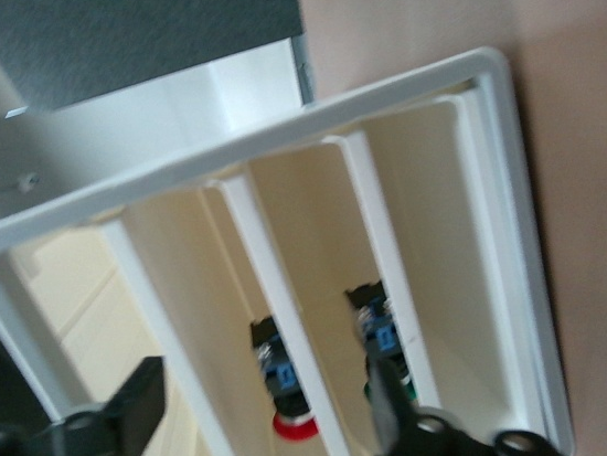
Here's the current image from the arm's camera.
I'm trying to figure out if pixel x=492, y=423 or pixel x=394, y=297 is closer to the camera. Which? pixel x=394, y=297
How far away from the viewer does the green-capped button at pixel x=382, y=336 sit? 273 millimeters
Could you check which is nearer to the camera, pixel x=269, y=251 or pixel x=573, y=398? pixel x=269, y=251
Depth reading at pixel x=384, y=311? 270 millimeters
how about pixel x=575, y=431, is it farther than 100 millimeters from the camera yes
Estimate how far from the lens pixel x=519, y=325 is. 275 millimeters
